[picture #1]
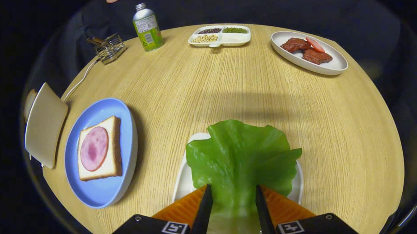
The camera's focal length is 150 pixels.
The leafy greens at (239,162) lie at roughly 13.8 centimetres from the camera.
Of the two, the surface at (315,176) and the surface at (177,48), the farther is the surface at (177,48).
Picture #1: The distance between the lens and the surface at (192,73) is 28.4 centimetres.
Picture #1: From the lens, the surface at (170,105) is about 24.3 centimetres away.
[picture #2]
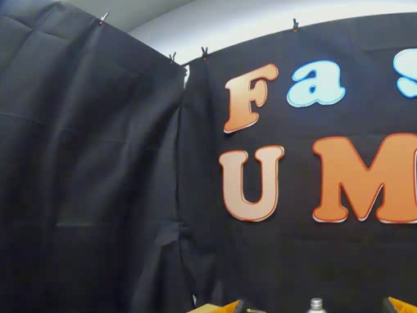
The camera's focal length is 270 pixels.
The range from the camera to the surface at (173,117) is 152.8 centimetres.
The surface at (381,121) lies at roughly 76.6 centimetres from the camera.
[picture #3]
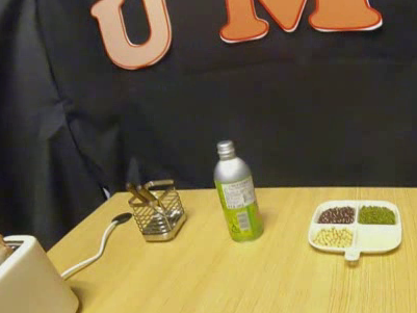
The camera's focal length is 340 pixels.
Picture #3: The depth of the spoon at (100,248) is 71.9 centimetres.
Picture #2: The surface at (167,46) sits 230.9 centimetres from the camera.
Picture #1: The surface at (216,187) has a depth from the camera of 13.2 centimetres.
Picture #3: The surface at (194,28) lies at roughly 84.1 centimetres from the camera.
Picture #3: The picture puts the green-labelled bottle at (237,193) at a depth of 57.6 centimetres.
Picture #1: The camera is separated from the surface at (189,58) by 32.0 centimetres.
